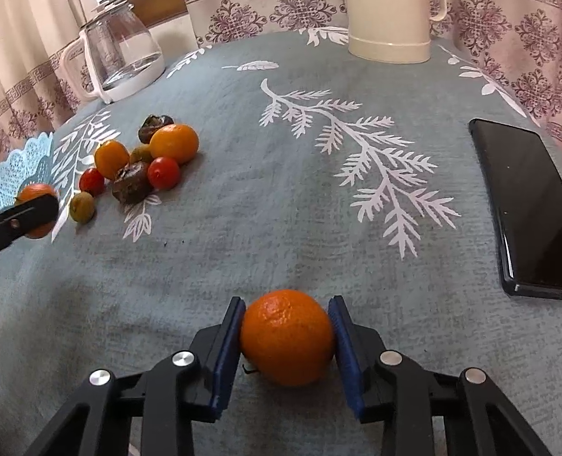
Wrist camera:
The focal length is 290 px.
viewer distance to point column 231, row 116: 27 centimeters.
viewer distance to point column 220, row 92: 32 centimeters.
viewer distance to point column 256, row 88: 30 centimeters.
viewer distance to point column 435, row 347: 11 centimeters.
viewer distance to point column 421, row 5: 25 centimeters.
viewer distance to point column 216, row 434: 10 centimeters.
